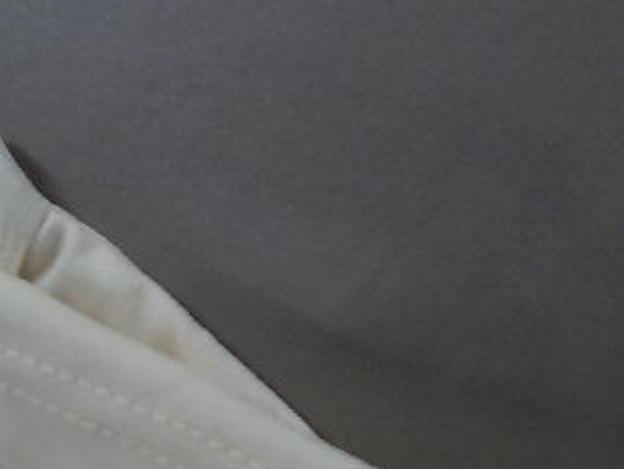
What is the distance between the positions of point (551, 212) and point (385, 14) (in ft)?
0.142

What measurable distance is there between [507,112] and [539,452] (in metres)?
0.055

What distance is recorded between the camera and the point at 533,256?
15.3cm

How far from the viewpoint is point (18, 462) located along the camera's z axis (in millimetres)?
160

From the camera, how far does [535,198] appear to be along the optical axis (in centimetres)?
15.4

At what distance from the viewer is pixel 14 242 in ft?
0.539

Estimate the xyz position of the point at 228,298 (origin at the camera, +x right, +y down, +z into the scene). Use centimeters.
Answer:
(-1.5, 1.1, 16.2)

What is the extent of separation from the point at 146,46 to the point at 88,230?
0.035m

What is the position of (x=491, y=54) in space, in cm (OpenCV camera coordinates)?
(2.9, -3.0, 15.7)

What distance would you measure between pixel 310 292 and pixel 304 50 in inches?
1.66

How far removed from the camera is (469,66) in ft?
0.517

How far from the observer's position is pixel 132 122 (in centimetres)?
16.7

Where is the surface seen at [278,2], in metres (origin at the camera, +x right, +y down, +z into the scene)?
(-0.006, -0.041, 0.164)

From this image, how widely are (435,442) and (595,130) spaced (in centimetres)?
5.7

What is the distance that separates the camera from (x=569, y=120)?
0.506 ft

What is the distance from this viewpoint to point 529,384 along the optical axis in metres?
0.152

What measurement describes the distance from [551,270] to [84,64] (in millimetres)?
90

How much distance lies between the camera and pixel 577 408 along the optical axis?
15.0 cm
